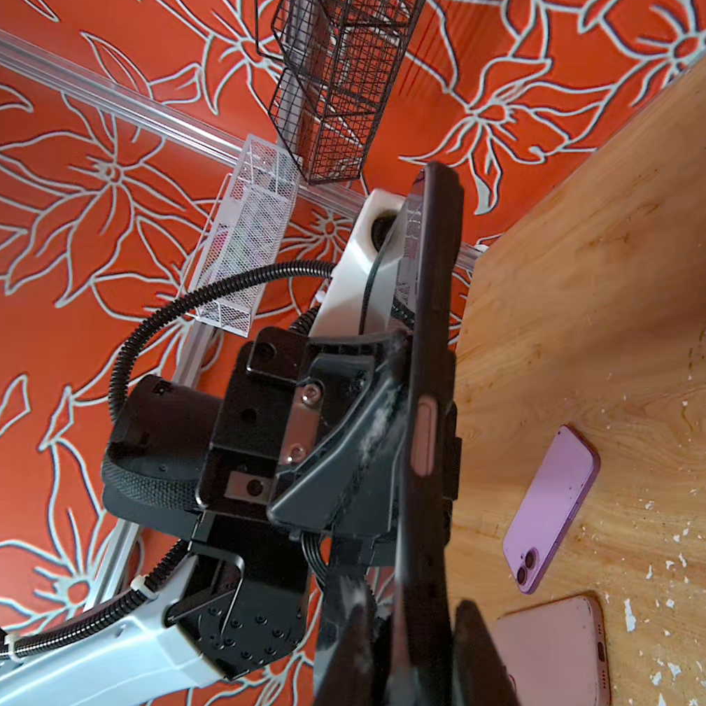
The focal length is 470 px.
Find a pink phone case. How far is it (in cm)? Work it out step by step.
Position in the image: (567, 470)
Edge pixels: (515, 575), (583, 440)
Apparent size = sqrt((583 - 515)^2 + (575 - 440)^2) = 151 px
Physical size: about 14.4 cm
Distance from the camera = focal length * physical size / apparent size = 470 * 14.4 / 151 = 44.8 cm
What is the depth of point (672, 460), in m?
0.343
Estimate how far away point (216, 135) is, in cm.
81.9
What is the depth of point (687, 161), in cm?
43.0
